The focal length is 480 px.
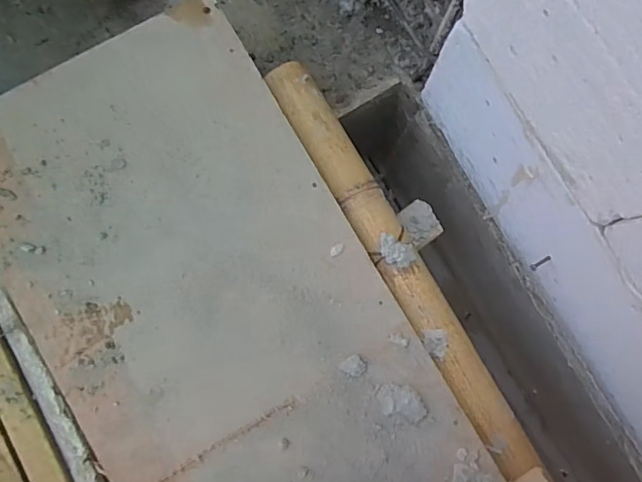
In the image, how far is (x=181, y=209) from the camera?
0.566 metres

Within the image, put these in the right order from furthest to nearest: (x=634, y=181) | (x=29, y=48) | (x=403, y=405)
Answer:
(x=29, y=48) → (x=403, y=405) → (x=634, y=181)

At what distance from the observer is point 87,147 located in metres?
0.565

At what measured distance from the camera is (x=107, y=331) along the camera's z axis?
21.78 inches

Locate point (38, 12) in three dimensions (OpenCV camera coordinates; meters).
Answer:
(-0.404, -0.328, 0.690)

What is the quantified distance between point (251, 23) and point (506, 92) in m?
0.400

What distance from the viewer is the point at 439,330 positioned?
0.567 m

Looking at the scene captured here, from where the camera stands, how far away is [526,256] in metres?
0.606

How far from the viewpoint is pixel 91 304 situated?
0.551 meters

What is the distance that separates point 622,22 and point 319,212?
1.127 feet

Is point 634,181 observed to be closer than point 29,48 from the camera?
Yes

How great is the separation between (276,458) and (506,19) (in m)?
0.496

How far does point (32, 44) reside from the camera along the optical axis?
0.680 meters

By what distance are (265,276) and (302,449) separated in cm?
20.0

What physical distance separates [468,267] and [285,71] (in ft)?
1.584

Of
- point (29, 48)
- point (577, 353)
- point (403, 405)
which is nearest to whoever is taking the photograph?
point (403, 405)

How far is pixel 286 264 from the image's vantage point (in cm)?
56.3

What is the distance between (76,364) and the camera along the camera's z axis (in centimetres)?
55.0

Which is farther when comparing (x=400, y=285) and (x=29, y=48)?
(x=29, y=48)

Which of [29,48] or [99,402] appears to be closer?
[99,402]

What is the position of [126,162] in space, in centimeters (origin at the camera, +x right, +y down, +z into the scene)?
(-23.1, -9.4, 57.0)

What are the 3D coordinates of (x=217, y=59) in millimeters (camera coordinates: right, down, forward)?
(-127, -222, 589)

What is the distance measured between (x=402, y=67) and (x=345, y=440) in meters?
0.497
